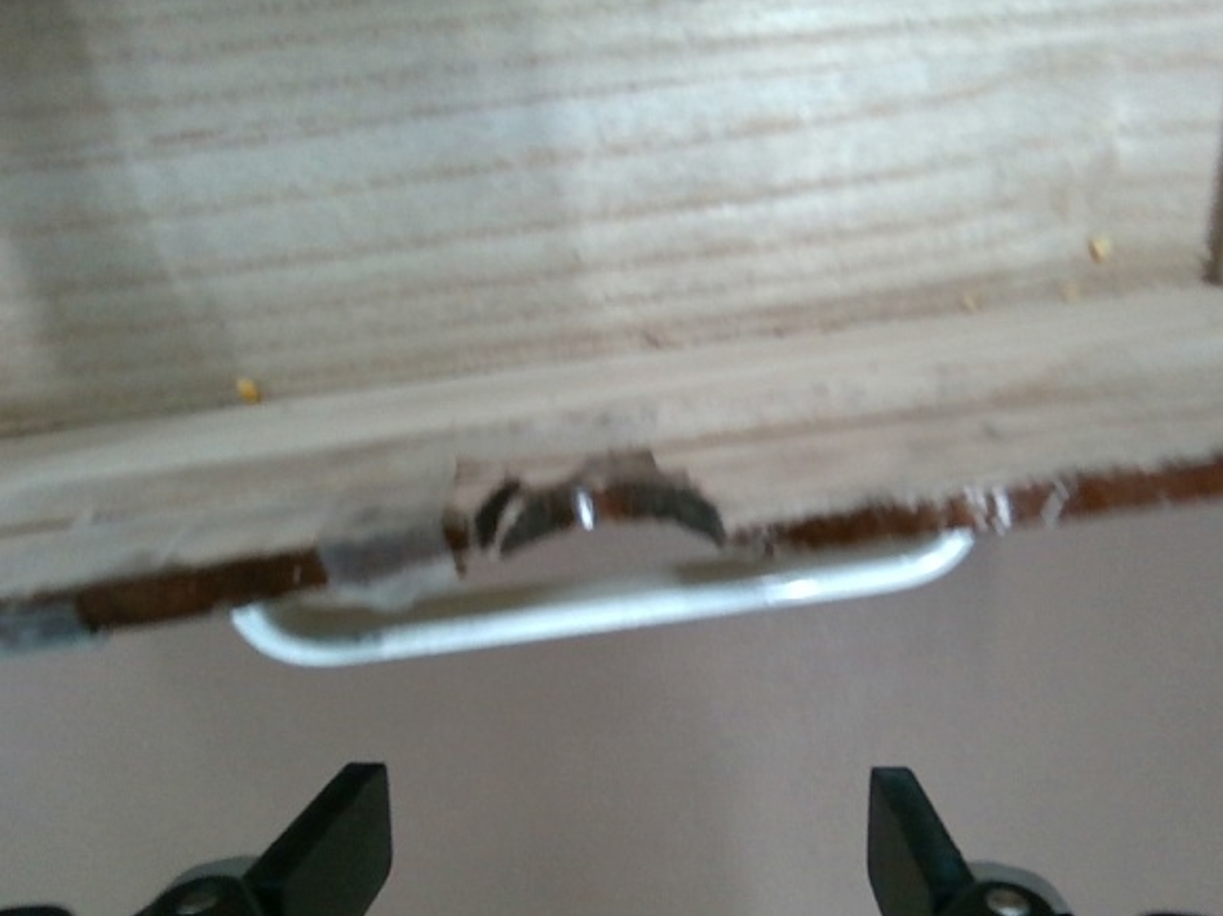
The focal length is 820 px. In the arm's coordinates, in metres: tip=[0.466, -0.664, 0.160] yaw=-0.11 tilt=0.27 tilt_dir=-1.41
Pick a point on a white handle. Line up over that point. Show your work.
White handle: at (610, 608)
Where the gripper would land: (621, 592)
Offset right in the image ≈ -0.003 m
Offset up in the image ≈ -0.005 m
Image right, in the arm's axes = (cos(yaw), sin(yaw)) = (cos(-0.11), sin(-0.11)) = (0.994, -0.110)
Image up, in the arm's axes = (-sin(yaw), cos(yaw)) = (0.110, 0.994)
Move = offset right · image right + offset up · image up = -0.003 · (0.994, -0.110) + (-0.005) · (0.110, 0.994) = (-0.004, -0.005) m
New position = tip + move = (0.466, -0.664) + (-0.004, -0.005) = (0.462, -0.669) m
Distance to move = √((-0.004)² + (-0.005)²) = 0.006 m
Already lined up (within 0.02 m)? 0.006 < 0.02, so yes
